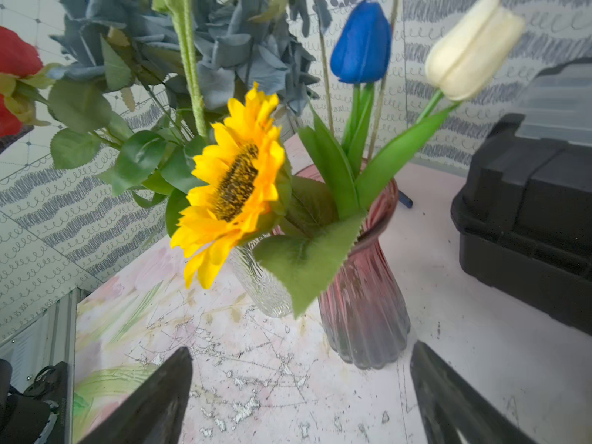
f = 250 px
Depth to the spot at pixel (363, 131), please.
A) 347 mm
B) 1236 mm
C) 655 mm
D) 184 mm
D
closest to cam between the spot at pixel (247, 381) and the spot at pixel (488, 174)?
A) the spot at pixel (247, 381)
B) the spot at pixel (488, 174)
B
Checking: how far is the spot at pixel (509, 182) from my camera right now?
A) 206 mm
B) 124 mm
A
